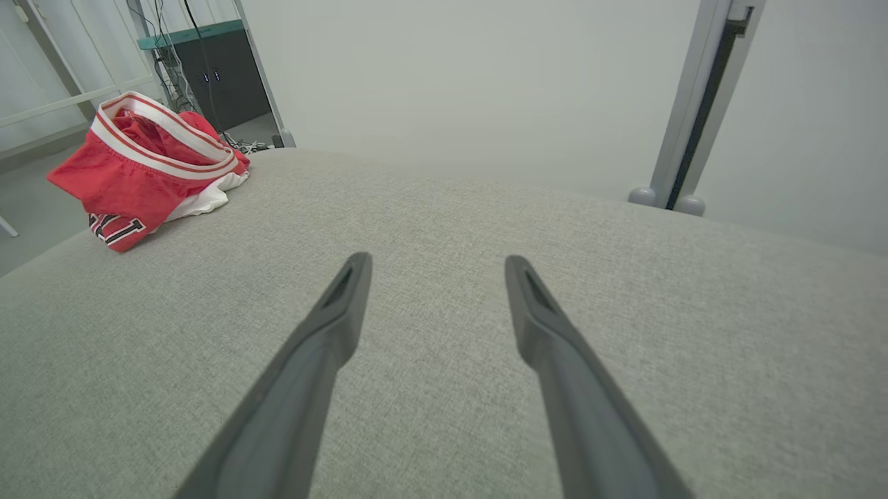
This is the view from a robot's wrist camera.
the garment near <149, 172> length (millimeters): 170
